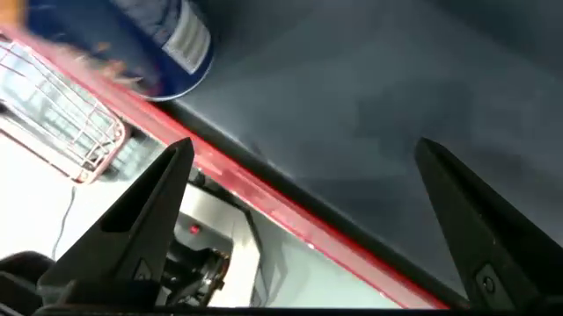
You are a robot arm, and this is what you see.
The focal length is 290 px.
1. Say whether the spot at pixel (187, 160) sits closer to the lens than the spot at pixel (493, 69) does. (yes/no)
Yes.
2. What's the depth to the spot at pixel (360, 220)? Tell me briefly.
The camera is 165 mm from the spot at pixel (360, 220).
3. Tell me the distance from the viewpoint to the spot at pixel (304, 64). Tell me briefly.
Depth: 176 mm.
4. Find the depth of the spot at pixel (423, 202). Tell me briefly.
Around 165 mm.
